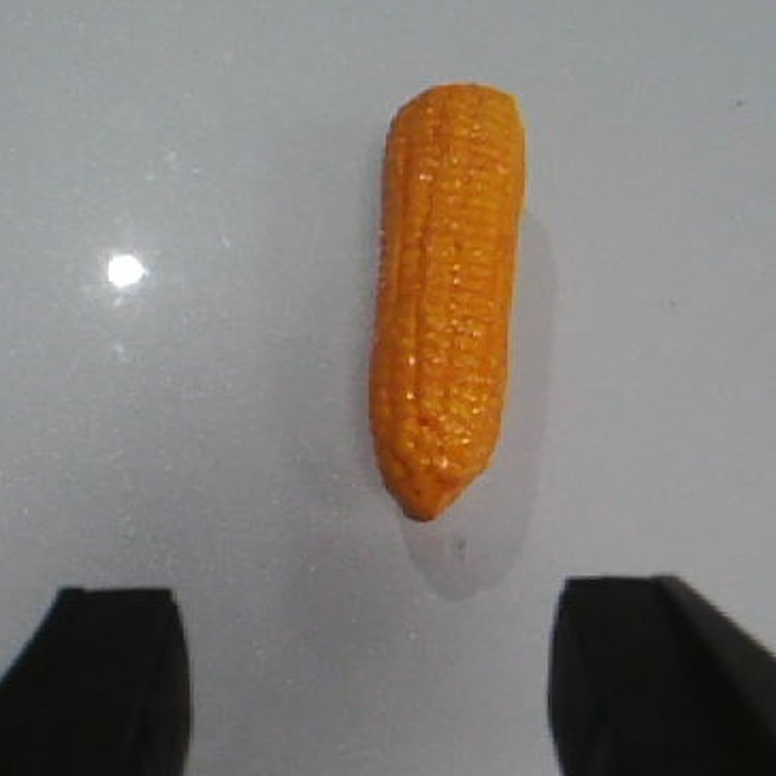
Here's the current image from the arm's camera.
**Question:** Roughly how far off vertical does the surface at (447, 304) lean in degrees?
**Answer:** about 85°

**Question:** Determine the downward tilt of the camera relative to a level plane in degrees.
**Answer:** about 66°

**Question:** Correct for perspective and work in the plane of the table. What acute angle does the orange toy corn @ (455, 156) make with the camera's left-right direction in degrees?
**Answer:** about 87°

